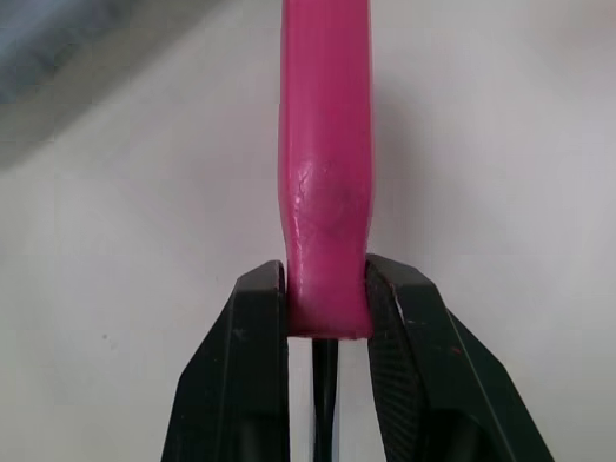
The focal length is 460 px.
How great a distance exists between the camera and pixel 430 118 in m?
0.132

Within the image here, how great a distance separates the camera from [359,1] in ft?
0.323

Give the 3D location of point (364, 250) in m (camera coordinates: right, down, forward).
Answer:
(0.011, 0.004, 0.091)

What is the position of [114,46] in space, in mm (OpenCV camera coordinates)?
(-55, -52, 127)

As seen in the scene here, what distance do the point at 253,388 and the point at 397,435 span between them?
0.078 ft

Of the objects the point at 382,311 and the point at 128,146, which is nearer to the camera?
the point at 382,311

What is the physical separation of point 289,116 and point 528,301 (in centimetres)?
8.0

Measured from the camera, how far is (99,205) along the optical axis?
12.0cm

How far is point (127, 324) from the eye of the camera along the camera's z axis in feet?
0.374

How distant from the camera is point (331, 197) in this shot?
0.291 feet

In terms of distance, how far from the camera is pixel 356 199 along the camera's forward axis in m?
0.090

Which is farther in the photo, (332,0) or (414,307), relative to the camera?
(332,0)

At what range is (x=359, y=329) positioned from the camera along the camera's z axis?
86mm

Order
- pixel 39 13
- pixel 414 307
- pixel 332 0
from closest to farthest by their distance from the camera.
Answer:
1. pixel 414 307
2. pixel 332 0
3. pixel 39 13

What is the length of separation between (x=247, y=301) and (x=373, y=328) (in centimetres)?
2.5

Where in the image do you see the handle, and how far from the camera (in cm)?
[326,153], 9.0 cm

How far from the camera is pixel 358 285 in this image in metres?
0.089

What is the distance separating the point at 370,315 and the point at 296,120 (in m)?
0.040
